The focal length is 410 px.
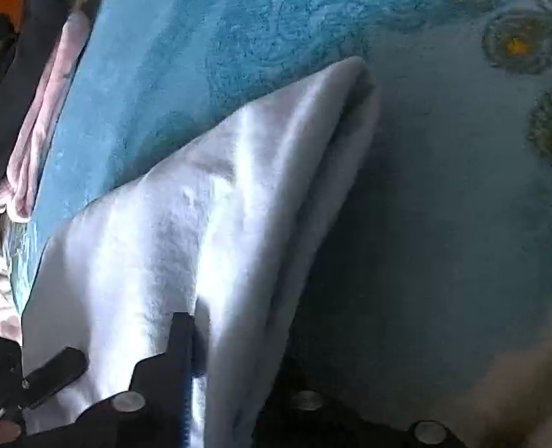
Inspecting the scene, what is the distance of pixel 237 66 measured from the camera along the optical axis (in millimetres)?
154

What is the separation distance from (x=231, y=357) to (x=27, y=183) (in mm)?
506

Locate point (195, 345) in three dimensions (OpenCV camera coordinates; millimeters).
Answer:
(-22, 34, 108)

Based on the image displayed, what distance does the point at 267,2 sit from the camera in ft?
0.483

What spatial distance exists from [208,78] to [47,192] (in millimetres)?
328

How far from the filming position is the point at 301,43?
128 millimetres

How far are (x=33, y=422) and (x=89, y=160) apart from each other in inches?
7.89

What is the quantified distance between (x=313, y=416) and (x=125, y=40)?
313mm

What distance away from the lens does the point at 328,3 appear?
0.122m

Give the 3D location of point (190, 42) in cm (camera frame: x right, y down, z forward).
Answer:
(-4.2, -9.5, 19.2)

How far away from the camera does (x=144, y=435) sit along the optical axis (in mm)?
71

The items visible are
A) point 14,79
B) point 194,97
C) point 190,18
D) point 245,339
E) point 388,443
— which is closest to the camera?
point 388,443

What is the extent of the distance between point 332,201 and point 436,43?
0.166 feet

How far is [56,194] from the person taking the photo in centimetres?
36.3

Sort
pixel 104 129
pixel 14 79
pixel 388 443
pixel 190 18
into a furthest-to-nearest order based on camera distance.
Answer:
pixel 14 79 > pixel 104 129 > pixel 190 18 > pixel 388 443

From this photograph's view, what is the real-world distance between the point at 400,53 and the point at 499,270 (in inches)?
2.44

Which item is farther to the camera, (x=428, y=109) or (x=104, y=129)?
(x=104, y=129)

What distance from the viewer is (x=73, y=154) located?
0.338 m

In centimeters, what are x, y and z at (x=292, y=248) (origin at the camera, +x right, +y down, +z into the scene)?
(0.4, 0.6, 9.9)

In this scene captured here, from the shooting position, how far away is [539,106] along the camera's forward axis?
70 mm

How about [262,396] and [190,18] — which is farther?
[190,18]

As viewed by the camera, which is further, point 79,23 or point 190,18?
point 79,23

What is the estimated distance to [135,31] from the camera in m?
0.276
